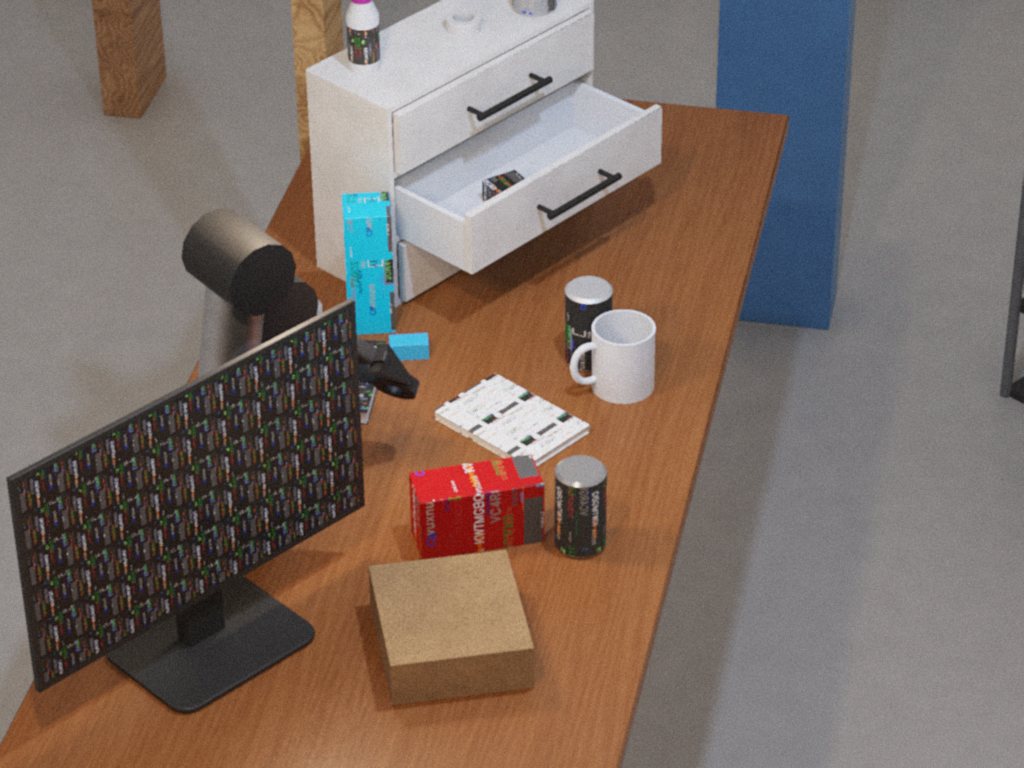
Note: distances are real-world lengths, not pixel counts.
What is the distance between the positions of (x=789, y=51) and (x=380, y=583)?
6.971 ft

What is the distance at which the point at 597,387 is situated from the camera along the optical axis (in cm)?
404.4

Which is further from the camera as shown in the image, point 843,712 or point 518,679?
point 843,712

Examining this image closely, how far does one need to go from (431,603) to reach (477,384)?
53.6 cm

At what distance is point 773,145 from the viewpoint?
4593 millimetres

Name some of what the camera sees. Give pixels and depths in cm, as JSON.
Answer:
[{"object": "can", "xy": [580, 506], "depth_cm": 370.8}]

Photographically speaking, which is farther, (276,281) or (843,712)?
(843,712)

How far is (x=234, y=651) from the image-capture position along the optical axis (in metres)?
3.605

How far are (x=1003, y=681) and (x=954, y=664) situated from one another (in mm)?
89

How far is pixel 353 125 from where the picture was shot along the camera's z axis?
4.111 metres

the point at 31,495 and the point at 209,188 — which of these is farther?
the point at 209,188

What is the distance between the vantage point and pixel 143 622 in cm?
351.4

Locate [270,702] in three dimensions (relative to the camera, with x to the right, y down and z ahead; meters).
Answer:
(-0.292, 0.385, 3.543)

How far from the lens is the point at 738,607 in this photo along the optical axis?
5.100 metres

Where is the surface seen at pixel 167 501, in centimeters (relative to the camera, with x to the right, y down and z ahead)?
(-40.6, 13.8, 345.2)

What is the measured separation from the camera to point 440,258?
4.248 meters

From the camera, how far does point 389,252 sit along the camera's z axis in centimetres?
410.2

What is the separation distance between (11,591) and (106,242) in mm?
1130
